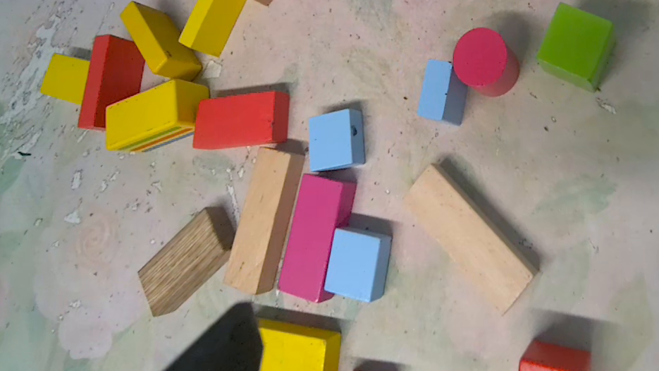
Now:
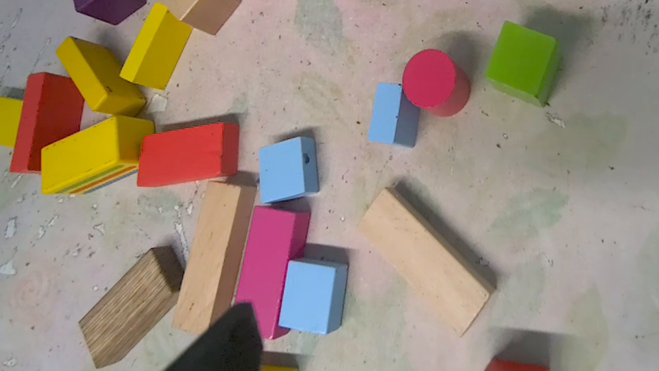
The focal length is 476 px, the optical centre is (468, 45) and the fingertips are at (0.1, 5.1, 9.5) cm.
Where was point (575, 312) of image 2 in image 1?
[619, 301]
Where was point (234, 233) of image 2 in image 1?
[283, 198]
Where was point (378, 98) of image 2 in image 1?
[426, 75]
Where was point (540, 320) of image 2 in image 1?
[582, 306]
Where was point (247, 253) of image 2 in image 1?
[295, 219]
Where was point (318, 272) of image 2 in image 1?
[363, 241]
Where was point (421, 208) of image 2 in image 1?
[465, 186]
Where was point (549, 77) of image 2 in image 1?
[602, 62]
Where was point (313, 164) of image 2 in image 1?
[360, 137]
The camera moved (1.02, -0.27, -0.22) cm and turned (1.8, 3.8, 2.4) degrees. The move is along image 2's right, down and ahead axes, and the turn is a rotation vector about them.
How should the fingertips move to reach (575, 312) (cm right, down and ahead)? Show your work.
Same point in image 1: (619, 301)
Lens distortion: small
Corrected for the turn = (619, 301) rotated by (-1.8, -3.8, -2.4) degrees = (598, 309)
Disparity in x = 598 - 575 = 23 px
Pixels from centre = 598 - 468 = 130 px
Depth = (focal length * move right - pixels from centre * move ahead) / disparity = (476 * 1.02 - 130 * (-0.22)) / 23 = (485.52 - (-28.6)) / 23 = 514.12 / 23 = 22.4 cm
Right of the camera: about 5.0 cm
Down from the camera: about 11.7 cm
From the fingertips = (right, down, depth) - fingertips = (5.0, 11.7, 22.4) - (0.1, 5.1, 9.5) = (4.9, 6.6, 12.9) cm
If I closed now, would that point be between the fingertips? no
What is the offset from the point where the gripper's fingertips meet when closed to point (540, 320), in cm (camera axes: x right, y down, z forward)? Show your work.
Same point in image 1: (582, 306)
Lens distortion: small
Corrected for the turn = (582, 306) rotated by (-1.8, -3.8, -2.4) degrees = (562, 317)
Disparity in x = 562 - 540 = 22 px
Pixels from centre = 562 - 468 = 94 px
Depth = (focal length * move right - pixels from centre * move ahead) / disparity = (476 * 1.02 - 94 * (-0.22)) / 22 = (485.52 - (-20.68)) / 22 = 506.2 / 22 = 23.0 cm
Right of the camera: about 3.4 cm
Down from the camera: about 12.3 cm
From the fingertips = (right, down, depth) - fingertips = (3.4, 12.3, 23.0) - (0.1, 5.1, 9.5) = (3.3, 7.2, 13.5) cm
If I closed now, would that point be between the fingertips? no
